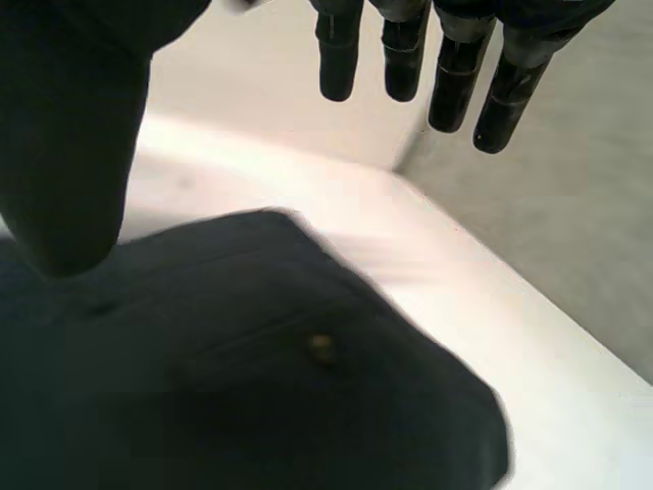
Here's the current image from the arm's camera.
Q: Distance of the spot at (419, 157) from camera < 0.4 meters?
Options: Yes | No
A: No
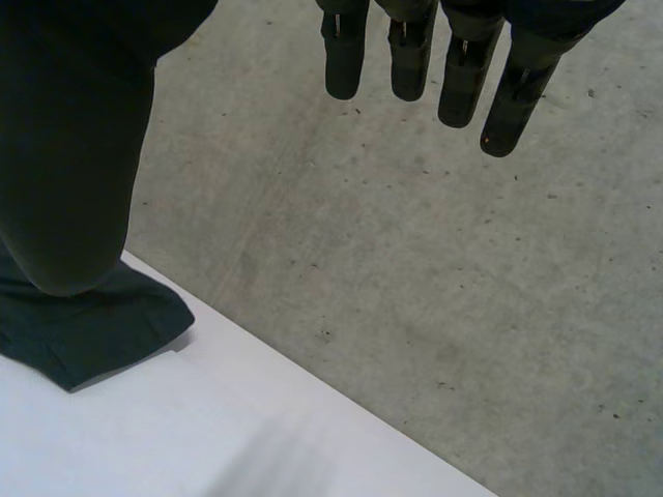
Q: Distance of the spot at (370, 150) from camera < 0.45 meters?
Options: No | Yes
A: No
